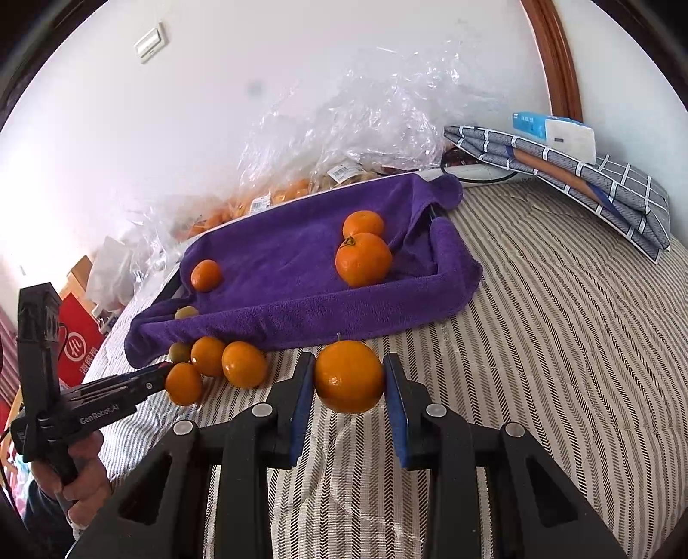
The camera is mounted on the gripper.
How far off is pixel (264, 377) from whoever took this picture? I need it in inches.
~6.8 inches
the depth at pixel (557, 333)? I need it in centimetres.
~12.8 centimetres
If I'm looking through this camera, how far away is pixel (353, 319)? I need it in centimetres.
~16.8 centimetres
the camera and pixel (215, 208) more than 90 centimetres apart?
No
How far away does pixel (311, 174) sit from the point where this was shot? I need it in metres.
~0.421 metres
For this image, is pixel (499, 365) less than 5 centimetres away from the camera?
No
